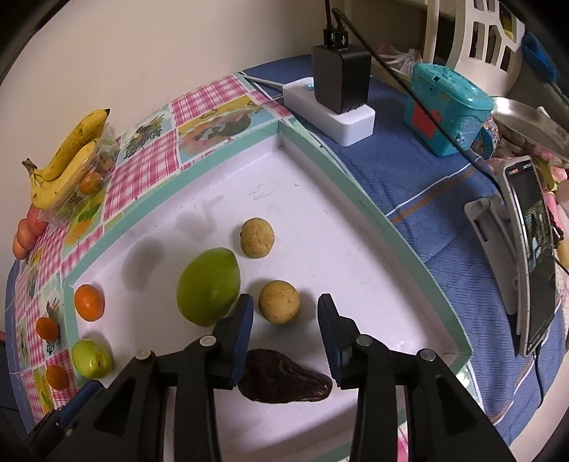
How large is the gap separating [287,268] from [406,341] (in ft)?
0.319

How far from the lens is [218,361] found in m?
0.070

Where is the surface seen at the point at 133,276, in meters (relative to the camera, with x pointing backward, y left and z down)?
(-0.168, 0.140, 0.031)

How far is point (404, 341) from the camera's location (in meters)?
0.118

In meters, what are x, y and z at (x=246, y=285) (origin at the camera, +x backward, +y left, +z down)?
(-0.150, 0.026, 0.029)

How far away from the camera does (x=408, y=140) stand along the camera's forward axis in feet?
0.620

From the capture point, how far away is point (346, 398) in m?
0.110

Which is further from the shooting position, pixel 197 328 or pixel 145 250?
pixel 145 250

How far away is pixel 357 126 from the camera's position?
0.598ft

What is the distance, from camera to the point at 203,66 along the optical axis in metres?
0.291

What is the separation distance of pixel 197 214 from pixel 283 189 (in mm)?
78

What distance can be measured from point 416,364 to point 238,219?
0.154 meters

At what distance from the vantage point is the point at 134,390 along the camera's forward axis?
0.162ft

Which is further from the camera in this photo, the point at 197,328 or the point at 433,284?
the point at 197,328

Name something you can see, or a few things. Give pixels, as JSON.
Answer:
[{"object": "teal box", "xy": [448, 107]}, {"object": "stand", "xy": [496, 252]}]

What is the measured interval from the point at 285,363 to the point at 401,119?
28.0 cm

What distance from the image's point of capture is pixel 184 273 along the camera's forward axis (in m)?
0.126

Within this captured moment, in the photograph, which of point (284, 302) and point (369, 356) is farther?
point (284, 302)
